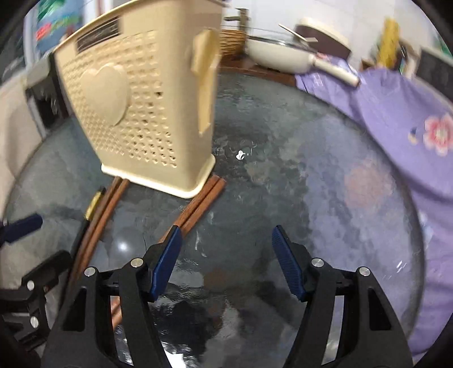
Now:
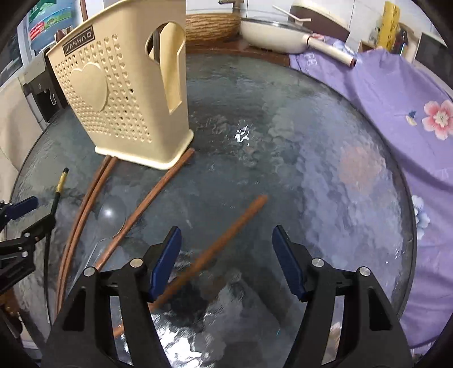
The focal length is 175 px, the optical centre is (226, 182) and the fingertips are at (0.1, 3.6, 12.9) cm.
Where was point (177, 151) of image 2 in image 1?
[200, 177]
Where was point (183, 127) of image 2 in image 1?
[207, 151]
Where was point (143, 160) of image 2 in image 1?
[161, 186]
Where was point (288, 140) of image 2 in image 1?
[297, 162]
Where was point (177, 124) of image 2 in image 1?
[202, 148]
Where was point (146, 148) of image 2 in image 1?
[167, 173]
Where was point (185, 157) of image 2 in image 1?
[210, 185]
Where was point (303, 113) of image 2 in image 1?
[311, 134]
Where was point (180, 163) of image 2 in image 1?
[205, 192]
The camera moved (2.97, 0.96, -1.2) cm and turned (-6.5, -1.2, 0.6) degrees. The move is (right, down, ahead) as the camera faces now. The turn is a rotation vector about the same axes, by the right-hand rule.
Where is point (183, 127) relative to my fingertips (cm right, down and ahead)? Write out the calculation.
Same point in image 1: (207, 151)
Lens distortion: too large to triangulate
Depth by eye ≈ 17.2 cm
Right of the camera ≈ -4.4 cm
Down from the camera ≈ -5.8 cm
From the fingertips = (right, down, depth) - fingertips = (-4.4, -5.8, 17.2) - (0.1, 3.6, 12.9) = (-4.5, -9.4, 4.3) cm
Would closing now pinch that exact spot? no
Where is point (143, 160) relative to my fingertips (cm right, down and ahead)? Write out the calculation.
Same point in image 1: (161, 186)
Lens distortion: too large to triangulate
Depth by eye ≈ 16.9 cm
Right of the camera ≈ -8.8 cm
Down from the camera ≈ -2.4 cm
From the fingertips = (right, down, depth) - fingertips = (-8.8, -2.4, 16.9) - (0.1, 3.6, 12.9) = (-8.9, -6.0, 4.0) cm
Would closing now pinch that exact spot? no
